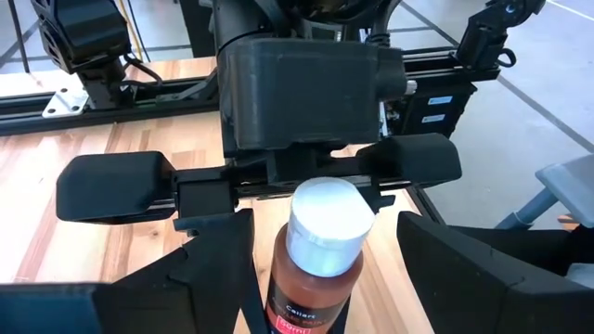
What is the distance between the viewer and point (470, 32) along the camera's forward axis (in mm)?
514

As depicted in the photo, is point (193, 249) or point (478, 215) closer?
point (193, 249)

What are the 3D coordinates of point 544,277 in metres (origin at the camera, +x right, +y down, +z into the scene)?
(0.050, 0.022, 0.061)

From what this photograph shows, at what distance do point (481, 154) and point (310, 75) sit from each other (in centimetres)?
179.8

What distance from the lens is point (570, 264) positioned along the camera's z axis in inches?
21.89

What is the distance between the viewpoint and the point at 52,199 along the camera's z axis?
33.9 centimetres

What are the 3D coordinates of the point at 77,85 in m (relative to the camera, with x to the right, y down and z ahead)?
(-0.338, -0.128, 0.453)

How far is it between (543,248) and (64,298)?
0.750 meters

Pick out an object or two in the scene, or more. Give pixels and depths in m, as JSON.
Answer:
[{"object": "white cap", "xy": [327, 218], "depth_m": 0.093}, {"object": "brown paint bottle", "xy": [314, 277], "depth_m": 0.102}]

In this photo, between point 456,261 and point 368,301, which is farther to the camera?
point 368,301

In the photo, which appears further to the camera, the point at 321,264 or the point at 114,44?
the point at 114,44

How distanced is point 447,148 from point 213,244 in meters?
0.128

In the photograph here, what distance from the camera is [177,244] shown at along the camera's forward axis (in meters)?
0.303

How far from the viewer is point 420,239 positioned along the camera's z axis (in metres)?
0.090

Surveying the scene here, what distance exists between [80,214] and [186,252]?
7.0 centimetres

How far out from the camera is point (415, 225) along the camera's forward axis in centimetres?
9.3

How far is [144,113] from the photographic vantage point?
43.8 cm

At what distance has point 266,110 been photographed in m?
0.089
